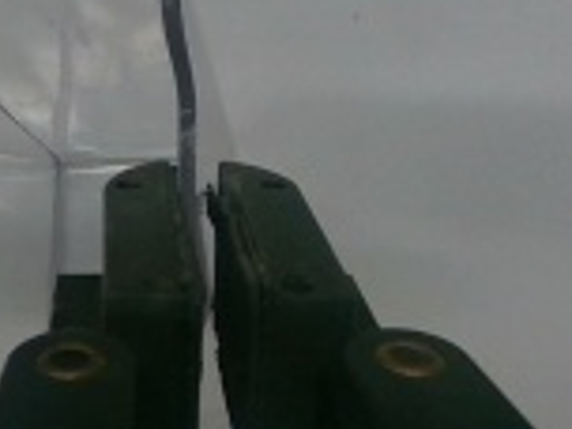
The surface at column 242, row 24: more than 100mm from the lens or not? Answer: Yes
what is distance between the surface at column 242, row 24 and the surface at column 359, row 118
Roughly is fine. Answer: 3cm
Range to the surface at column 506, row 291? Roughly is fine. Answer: 18cm
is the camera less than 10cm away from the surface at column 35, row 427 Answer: Yes
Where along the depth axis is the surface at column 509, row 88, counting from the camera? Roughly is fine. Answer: 18cm
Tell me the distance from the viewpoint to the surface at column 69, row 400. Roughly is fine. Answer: 7cm
